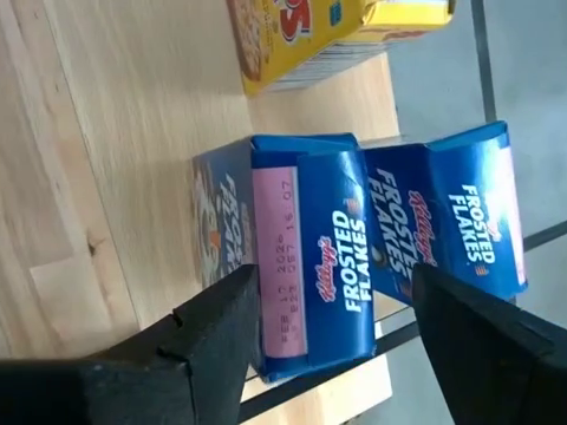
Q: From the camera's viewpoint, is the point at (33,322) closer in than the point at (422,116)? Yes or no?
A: Yes
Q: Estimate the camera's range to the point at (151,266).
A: 0.215 meters
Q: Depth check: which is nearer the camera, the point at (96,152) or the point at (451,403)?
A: The point at (451,403)
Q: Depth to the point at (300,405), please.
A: 0.428 meters
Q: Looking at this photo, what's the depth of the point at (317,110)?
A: 0.244 meters
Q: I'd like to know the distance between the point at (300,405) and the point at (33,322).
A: 0.278 meters
